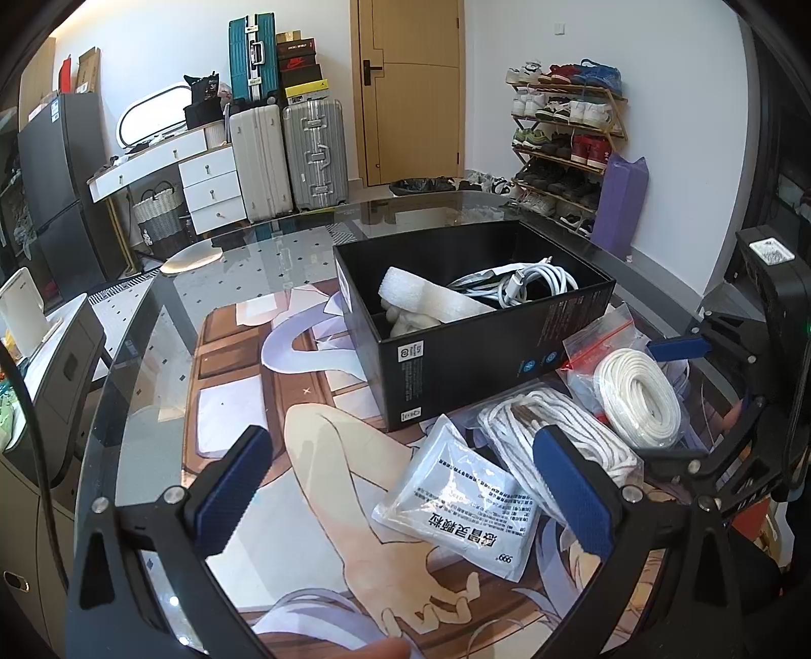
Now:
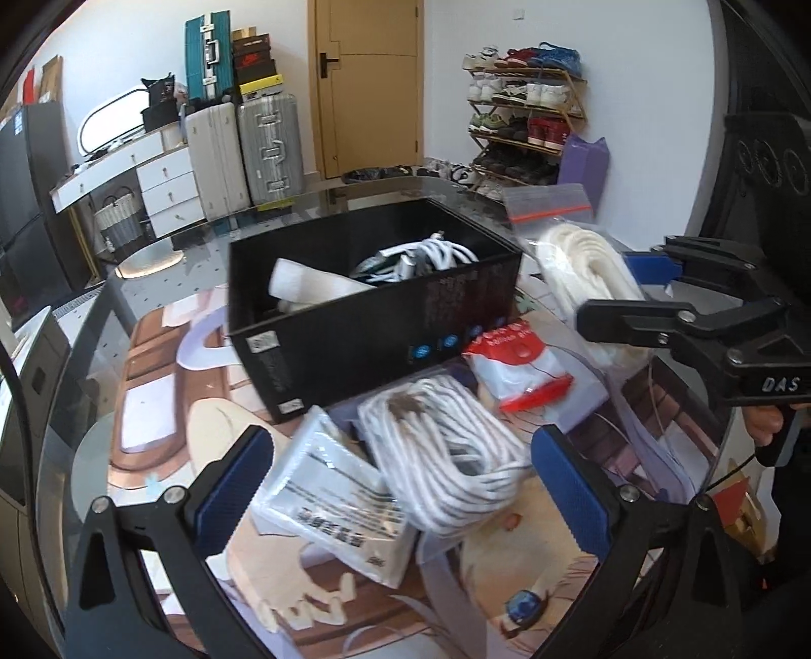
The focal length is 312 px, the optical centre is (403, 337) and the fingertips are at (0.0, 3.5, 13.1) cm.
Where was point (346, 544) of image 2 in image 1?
[478, 545]
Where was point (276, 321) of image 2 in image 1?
[425, 332]
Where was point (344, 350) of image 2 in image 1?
[473, 362]
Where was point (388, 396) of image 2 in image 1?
[508, 406]
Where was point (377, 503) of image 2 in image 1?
[504, 504]
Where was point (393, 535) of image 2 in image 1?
[520, 532]
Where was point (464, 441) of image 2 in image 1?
[581, 445]
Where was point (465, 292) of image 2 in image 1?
[571, 315]
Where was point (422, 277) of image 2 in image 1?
[545, 299]
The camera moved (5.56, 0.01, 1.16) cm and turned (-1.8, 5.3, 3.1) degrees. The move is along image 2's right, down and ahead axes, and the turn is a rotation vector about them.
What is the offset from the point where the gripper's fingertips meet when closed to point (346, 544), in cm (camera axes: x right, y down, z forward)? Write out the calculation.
Same point in image 1: (478, 545)
Lens distortion: too large to triangulate
Depth: about 11.5 cm
Right of the camera: about -2.5 cm
Down from the camera: about 9.3 cm
From the fingertips = (right, down, depth) - fingertips = (-2.5, 9.3, 11.5) - (0.0, 3.5, 13.1) = (-2.5, 5.8, -1.6) cm
Between the fingers? no
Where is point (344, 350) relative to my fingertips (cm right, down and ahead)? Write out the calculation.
Same point in image 1: (473, 362)
Lens distortion: small
With the camera's turn undone = (473, 362) rotated by (1.8, -5.3, -3.1) degrees = (444, 349)
Disparity in x = 444 - 344 = 100 px
Pixels from centre = 444 - 403 = 41 px
Depth = (focal length * move right - pixels from centre * move ahead) / disparity = (312 * 5.56 - 41 * 1.16) / 100 = (1734.72 - 47.56) / 100 = 1687.16 / 100 = 16.9 cm
Right of the camera = (x - centre x) * depth / focal length = (344 - 403) * 16.9 / 312 = -3.2 cm
Down from the camera = (y - centre y) * depth / focal length = (350 - 337) * 16.9 / 312 = 0.7 cm
From the fingertips = (right, down, depth) - fingertips = (-3.2, 0.7, 16.9) - (0.0, 3.5, 13.1) = (-3.2, -2.8, 3.8) cm
Between the fingers? no
